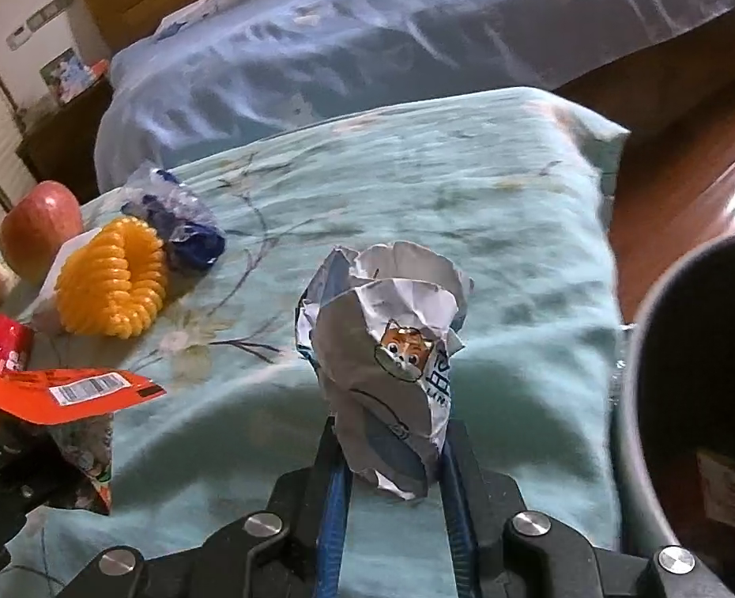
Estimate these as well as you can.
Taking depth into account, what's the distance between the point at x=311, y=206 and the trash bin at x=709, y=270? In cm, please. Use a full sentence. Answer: The trash bin at x=709, y=270 lies at a distance from the point at x=311, y=206 of about 22.1 cm.
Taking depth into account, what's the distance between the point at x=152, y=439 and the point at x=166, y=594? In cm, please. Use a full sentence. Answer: The point at x=166, y=594 lies at a distance from the point at x=152, y=439 of about 14.9 cm.
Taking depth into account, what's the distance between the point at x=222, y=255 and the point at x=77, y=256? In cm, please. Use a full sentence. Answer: The point at x=77, y=256 lies at a distance from the point at x=222, y=255 of about 9.1 cm.
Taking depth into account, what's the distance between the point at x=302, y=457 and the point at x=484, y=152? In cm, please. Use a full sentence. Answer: The point at x=484, y=152 lies at a distance from the point at x=302, y=457 of about 19.3 cm.
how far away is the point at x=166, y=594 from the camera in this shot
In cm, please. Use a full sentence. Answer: From where the picture was taken, the point at x=166, y=594 is about 6.3 cm away.
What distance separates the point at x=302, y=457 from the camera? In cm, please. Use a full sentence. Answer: In camera coordinates, the point at x=302, y=457 has a depth of 16.8 cm.
